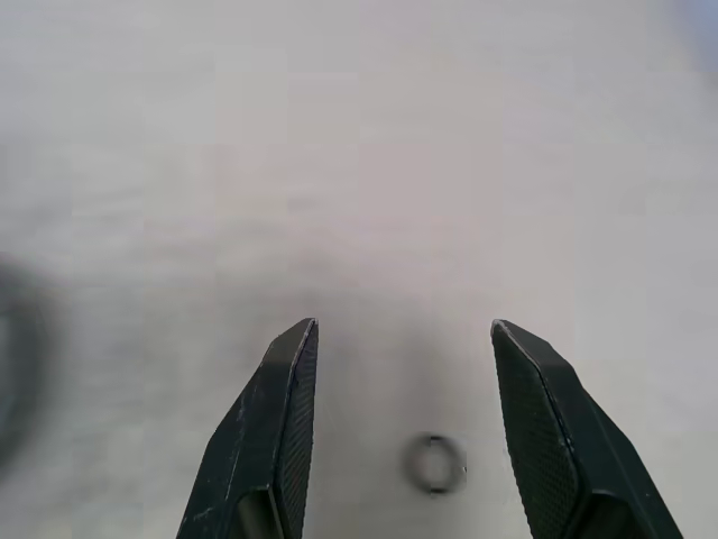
Question: What's the distance from my viewpoint to the spot at (304,380)? A rough figure will do.
Answer: approximately 8 centimeters

Question: Please tell me the depth of the spot at (498,340) as seen from the camera. A rough figure will do.
Answer: approximately 10 centimeters

Question: Kindly provide the distance between the spot at (606,477) and the spot at (304,380). A rough figure will do.
Answer: approximately 5 centimeters

Question: For the log: distance between the spot at (498,340) and the spot at (399,468)? A rough figure will do.
Answer: approximately 5 centimeters

